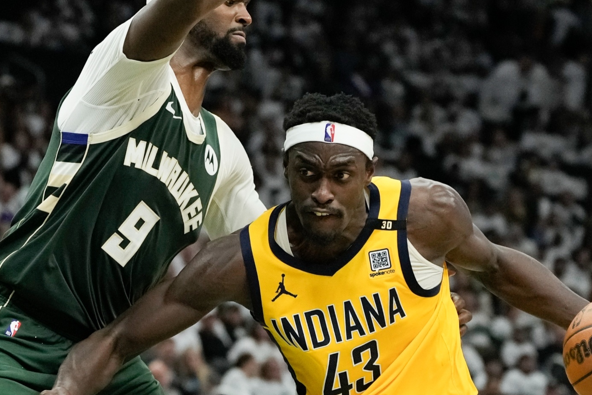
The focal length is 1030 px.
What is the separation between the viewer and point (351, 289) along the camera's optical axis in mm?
3460

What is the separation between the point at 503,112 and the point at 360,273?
14.3m

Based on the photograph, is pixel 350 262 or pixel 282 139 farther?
pixel 282 139

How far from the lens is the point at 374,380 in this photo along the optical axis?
3470 mm

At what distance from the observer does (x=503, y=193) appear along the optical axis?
15.4 m

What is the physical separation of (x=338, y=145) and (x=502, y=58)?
51.3ft

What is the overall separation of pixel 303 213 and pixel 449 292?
2.15 ft

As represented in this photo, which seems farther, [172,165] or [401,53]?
[401,53]

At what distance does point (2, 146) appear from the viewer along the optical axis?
1218 cm

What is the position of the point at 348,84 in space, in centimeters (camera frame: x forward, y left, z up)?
(1654, -85, 182)

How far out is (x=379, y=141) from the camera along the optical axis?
15.8m

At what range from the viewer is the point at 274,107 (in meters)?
14.9

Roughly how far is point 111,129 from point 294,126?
63 cm

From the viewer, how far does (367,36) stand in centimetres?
1776

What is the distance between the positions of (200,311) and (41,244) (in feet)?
1.96

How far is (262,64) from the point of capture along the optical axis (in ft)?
52.5

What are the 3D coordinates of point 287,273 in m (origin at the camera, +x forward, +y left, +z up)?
(3.51, 0.03, -0.26)

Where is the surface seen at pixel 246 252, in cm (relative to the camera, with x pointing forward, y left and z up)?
(354, 17, -19)

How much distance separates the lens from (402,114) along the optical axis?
16237mm

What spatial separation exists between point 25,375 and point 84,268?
0.41 metres

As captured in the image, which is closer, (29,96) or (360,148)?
(360,148)

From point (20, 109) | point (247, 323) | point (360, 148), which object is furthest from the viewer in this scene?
point (20, 109)

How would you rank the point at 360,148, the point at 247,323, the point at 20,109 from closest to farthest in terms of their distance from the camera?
1. the point at 360,148
2. the point at 247,323
3. the point at 20,109
